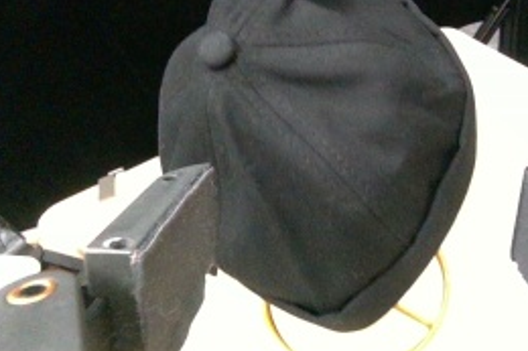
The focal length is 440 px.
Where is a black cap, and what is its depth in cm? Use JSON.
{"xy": [327, 149], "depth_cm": 18.3}
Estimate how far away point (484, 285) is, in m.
0.35
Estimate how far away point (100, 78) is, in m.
1.09
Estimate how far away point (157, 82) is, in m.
1.16
